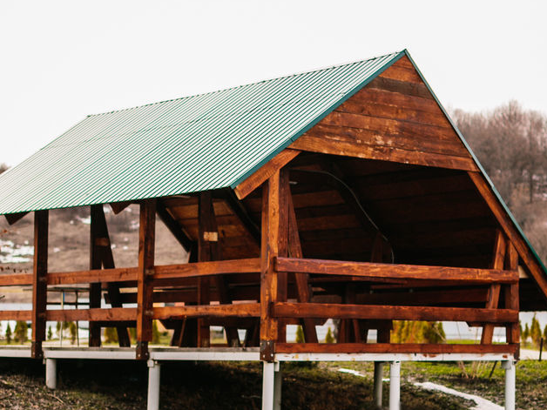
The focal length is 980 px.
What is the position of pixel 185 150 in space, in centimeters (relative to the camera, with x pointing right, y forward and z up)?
(-127, 1414, 79)

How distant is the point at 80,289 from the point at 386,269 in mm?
6687

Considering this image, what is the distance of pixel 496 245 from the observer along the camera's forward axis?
14.3m

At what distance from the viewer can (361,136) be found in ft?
42.2

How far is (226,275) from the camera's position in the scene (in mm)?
16258

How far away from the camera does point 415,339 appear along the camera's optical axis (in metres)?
23.0

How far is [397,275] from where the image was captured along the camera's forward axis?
1306 centimetres

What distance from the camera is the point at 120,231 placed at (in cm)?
7234

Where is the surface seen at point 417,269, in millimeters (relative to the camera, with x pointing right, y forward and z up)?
(1965, 13316, -879)

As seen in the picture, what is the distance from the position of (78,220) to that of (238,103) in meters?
61.0

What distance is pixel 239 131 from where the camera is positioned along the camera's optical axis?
13.8 metres

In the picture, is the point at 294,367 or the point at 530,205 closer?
the point at 294,367

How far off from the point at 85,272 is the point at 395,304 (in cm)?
529

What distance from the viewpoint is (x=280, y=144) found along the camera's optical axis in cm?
1210

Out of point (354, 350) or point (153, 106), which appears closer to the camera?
point (354, 350)

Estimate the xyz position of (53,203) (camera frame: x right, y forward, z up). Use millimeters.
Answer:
(-3217, 14403, 25)

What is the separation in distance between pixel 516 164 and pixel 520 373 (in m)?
58.9

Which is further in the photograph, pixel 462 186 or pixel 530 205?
pixel 530 205

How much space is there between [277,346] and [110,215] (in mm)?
65478

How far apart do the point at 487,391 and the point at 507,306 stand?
4.97 meters

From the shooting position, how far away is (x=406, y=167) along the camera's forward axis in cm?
1476

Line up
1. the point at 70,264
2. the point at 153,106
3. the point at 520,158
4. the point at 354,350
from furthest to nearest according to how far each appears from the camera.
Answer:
the point at 520,158 > the point at 70,264 > the point at 153,106 > the point at 354,350

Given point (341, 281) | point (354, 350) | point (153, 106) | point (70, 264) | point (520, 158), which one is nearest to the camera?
point (354, 350)
